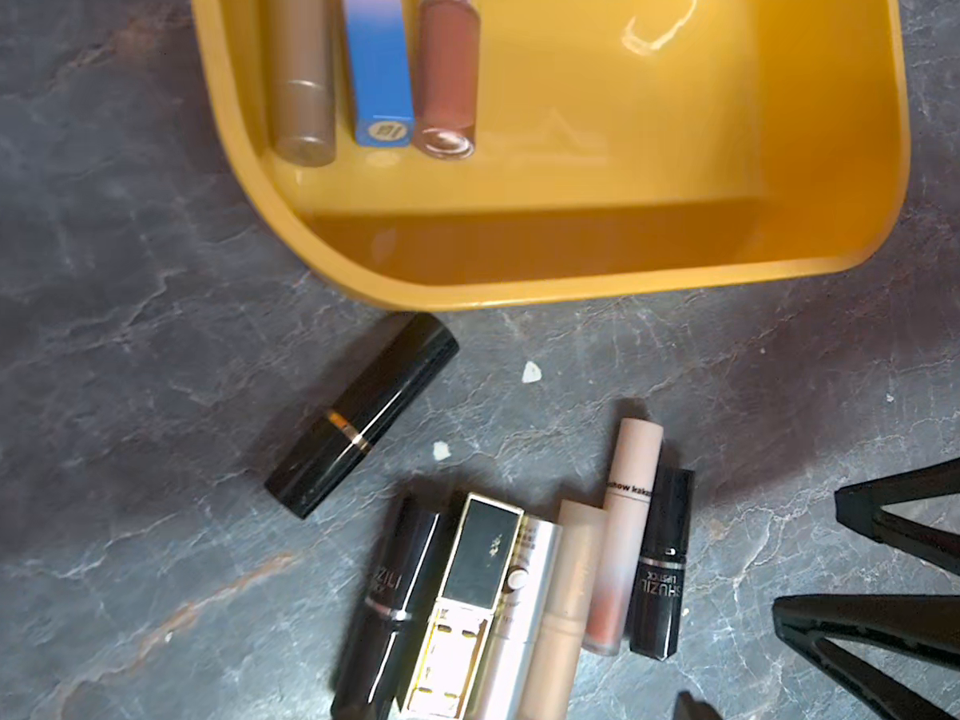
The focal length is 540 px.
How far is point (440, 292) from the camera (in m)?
0.143
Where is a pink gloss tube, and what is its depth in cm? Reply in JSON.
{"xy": [629, 524], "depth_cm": 22.4}
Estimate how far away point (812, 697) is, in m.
0.285
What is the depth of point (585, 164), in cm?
23.1
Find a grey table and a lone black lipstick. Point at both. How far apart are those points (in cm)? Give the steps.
Grey table: at (12, 284), depth ≈ 16.4 cm
Lone black lipstick: at (364, 411), depth ≈ 18.4 cm
Difference across the image ≈ 10.8 cm
Depth difference = 18.4 − 16.4 = 2.0 cm
Distance = √(difference across the image² + depth difference²) = √(10.8² + 2.0²) = 11.0 cm
